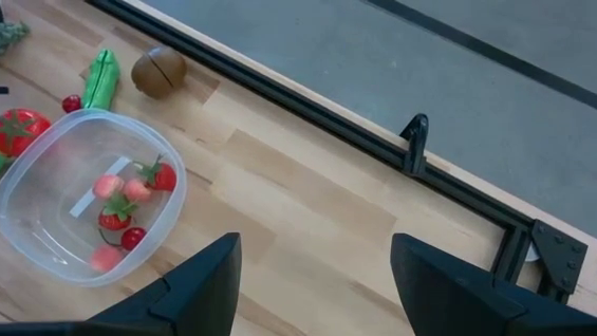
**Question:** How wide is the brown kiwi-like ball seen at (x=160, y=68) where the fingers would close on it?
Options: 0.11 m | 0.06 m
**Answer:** 0.06 m

